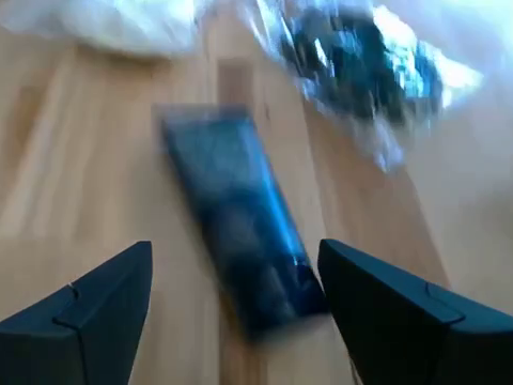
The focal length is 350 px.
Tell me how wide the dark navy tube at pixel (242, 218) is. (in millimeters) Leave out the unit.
33

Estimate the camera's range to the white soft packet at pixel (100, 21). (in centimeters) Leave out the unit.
17.8

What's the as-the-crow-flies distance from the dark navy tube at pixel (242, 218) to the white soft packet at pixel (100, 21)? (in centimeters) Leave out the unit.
13.2

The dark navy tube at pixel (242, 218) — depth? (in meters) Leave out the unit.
0.119

